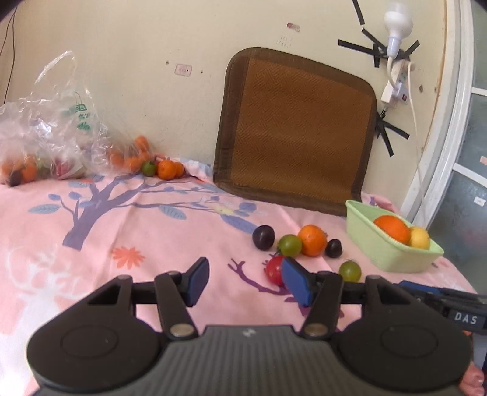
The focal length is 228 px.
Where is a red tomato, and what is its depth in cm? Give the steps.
Pixel: (273, 270)
Edge pixels: (273, 284), (275, 254)
Apparent size = √((275 − 273)² + (284 − 254)²) = 30 px
True size ≈ 2.9 cm
Distance from the camera = focal length × true size ÷ apparent size = 228 × 2.9 ÷ 30 = 22.0 cm
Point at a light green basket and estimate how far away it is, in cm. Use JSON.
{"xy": [392, 254], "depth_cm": 27.0}
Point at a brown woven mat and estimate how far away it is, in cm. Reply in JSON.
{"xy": [295, 134], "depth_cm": 47.9}
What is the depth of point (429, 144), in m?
0.556
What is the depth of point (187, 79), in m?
0.401
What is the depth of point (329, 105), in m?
0.460
